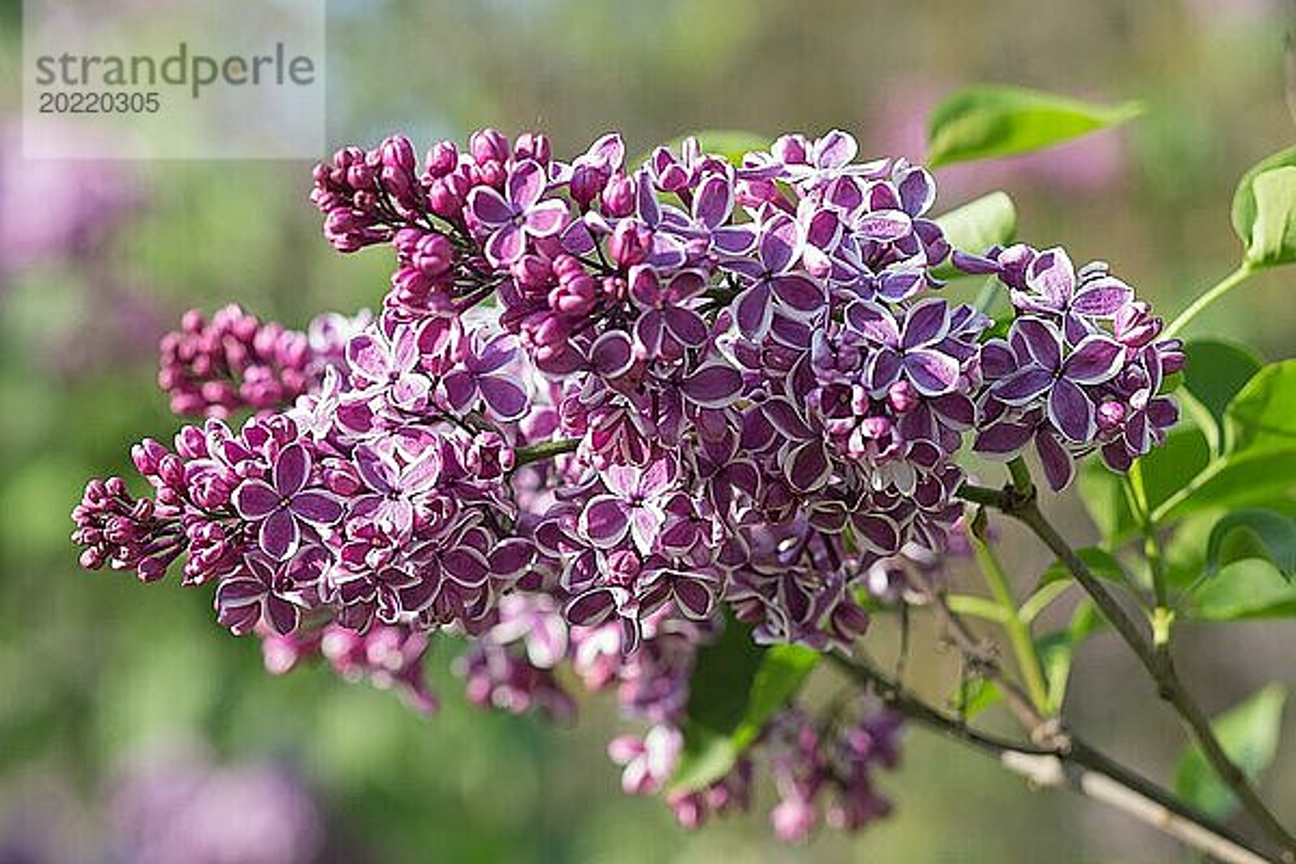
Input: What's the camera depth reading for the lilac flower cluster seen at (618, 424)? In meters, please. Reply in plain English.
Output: Relative to the camera, the lilac flower cluster seen at (618, 424) sits at a depth of 0.451 m.
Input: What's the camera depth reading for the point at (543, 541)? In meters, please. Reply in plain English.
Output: Relative to the camera, the point at (543, 541) sits at a depth of 0.479 m.
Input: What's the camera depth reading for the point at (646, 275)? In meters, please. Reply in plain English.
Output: Relative to the camera, the point at (646, 275) sits at a depth of 0.439 m.
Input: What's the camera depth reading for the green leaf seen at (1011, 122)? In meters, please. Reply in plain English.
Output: Relative to the camera, the green leaf seen at (1011, 122) sits at a depth of 0.585 m.
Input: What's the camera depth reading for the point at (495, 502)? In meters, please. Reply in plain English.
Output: Relative to the camera, the point at (495, 502) sits at a depth of 0.474 m.
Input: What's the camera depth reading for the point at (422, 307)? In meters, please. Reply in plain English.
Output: Relative to the camera, the point at (422, 307) sits at a depth of 0.455 m.
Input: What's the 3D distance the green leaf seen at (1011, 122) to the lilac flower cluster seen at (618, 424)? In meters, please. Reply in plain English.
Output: The green leaf seen at (1011, 122) and the lilac flower cluster seen at (618, 424) sit about 0.164 m from each other.
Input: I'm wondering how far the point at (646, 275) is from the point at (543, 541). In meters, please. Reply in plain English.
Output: A string stretched from the point at (543, 541) to the point at (646, 275) would measure 0.059 m.
